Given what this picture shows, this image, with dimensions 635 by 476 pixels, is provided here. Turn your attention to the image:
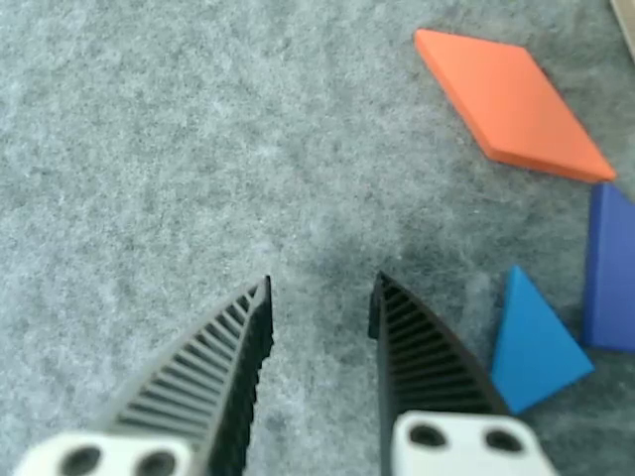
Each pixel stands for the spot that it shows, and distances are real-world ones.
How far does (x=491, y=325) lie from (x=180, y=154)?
0.126 metres

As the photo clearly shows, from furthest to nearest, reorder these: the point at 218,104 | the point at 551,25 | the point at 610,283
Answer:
1. the point at 218,104
2. the point at 551,25
3. the point at 610,283

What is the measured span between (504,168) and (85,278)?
0.156m

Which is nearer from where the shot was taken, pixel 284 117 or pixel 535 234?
pixel 535 234

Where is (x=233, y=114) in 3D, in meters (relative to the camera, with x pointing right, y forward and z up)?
(-0.031, 0.168, 0.047)

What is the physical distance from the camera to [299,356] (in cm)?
14.9

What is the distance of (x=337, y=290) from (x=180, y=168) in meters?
0.077

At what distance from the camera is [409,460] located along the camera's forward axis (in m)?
0.068

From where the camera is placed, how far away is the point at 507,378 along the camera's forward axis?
0.127 metres

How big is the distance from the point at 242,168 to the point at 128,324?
0.072 m

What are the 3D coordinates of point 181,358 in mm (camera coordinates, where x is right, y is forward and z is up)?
(-29, 98, -26)

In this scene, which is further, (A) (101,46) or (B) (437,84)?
(A) (101,46)

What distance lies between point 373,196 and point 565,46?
0.077 m

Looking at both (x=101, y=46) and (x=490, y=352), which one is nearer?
(x=490, y=352)

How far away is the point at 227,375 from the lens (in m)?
0.092

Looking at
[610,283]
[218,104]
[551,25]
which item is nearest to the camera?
[610,283]

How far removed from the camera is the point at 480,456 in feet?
0.225

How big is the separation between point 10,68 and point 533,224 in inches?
8.76

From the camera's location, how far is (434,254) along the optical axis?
0.144 m

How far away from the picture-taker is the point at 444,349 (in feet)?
0.321

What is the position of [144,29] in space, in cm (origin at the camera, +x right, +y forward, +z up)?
(-7.0, 18.3, 8.6)

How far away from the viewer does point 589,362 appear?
0.403 feet

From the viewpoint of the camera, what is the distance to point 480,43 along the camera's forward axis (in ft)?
0.463
